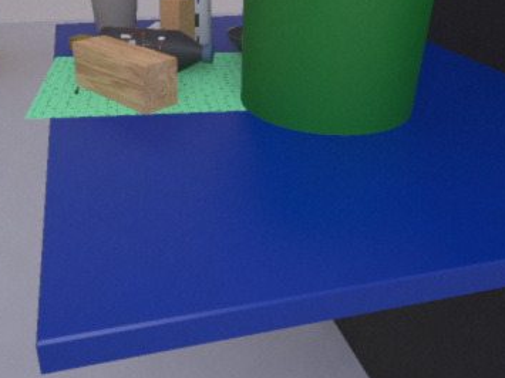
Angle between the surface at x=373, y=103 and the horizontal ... 89 degrees
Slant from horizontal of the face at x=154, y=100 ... 90 degrees
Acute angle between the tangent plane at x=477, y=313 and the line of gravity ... 0 degrees
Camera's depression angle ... 31 degrees
